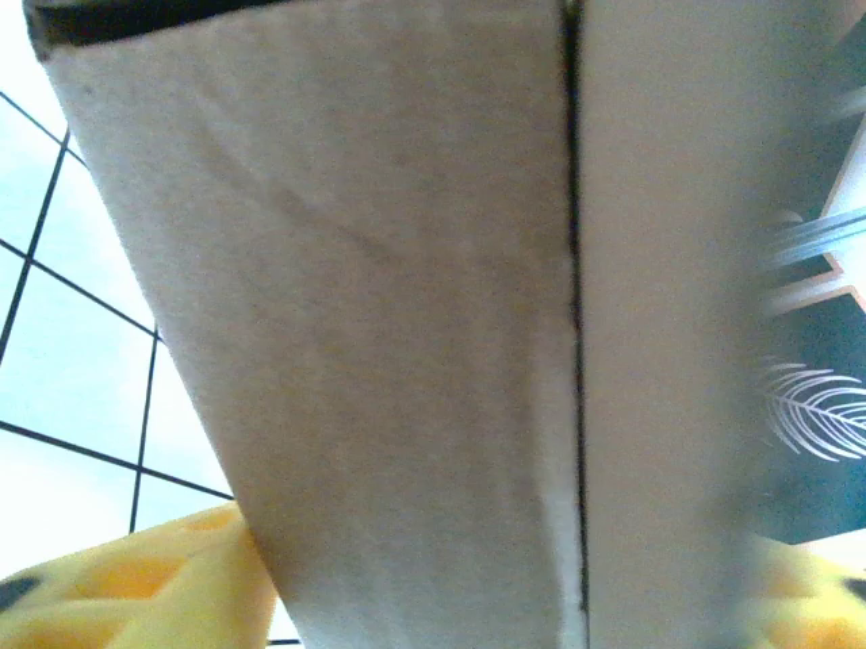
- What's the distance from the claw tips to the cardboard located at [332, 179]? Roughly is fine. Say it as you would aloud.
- seven centimetres
